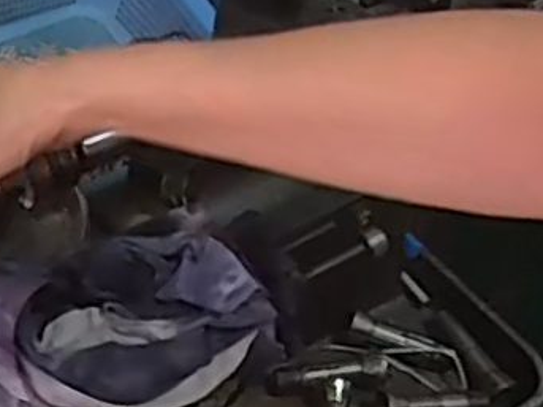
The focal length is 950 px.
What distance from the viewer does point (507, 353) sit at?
0.68m

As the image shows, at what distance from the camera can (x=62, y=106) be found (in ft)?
1.26

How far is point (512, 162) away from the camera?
35.4 centimetres

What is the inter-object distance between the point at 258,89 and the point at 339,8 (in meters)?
0.19

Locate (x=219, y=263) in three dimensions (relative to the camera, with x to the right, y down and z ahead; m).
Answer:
(-0.022, 0.026, 0.405)

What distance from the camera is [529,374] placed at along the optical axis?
0.67 meters

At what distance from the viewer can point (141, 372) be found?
1.261 ft

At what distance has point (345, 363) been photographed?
67.7cm

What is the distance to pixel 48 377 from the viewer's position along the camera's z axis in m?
0.36

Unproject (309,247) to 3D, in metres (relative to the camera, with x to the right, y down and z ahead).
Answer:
(0.019, 0.024, 0.519)

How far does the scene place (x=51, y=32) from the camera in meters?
0.80

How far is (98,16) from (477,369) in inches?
16.73

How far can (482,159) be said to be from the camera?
35.6 centimetres

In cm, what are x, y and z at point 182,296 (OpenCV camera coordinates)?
(-3.7, 3.9, 39.9)

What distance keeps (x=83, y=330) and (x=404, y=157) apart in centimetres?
14.3
